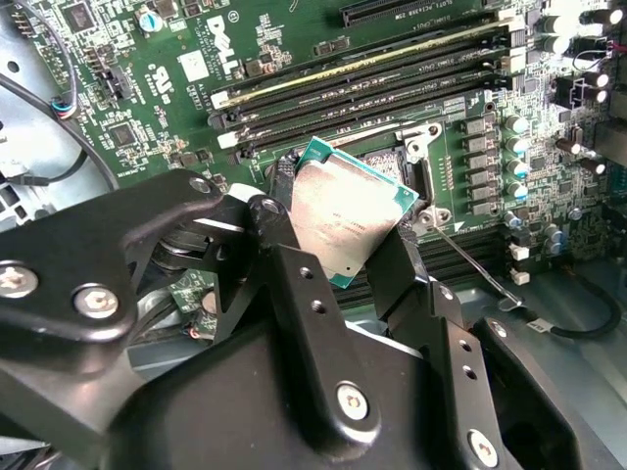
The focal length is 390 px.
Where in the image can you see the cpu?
(343, 220)

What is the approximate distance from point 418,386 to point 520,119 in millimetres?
181

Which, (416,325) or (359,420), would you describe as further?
(416,325)

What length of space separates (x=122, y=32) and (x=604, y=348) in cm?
30.3

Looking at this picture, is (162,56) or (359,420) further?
(162,56)

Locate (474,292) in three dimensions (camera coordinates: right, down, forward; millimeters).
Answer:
(114, 42, 272)

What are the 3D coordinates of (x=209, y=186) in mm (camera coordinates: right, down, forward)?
(-29, -13, 109)

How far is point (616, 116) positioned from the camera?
0.207 m

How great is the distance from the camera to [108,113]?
0.210m

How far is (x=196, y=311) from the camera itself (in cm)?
27.8

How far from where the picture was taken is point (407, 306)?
12.3 cm

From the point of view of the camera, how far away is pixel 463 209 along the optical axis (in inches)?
9.48

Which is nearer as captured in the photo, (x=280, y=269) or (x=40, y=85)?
(x=280, y=269)

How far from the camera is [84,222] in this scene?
7.5 centimetres

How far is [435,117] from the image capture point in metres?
0.213

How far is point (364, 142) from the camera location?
0.218 m

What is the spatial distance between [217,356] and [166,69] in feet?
0.589

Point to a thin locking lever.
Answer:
(470, 258)

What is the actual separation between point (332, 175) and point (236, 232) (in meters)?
0.045
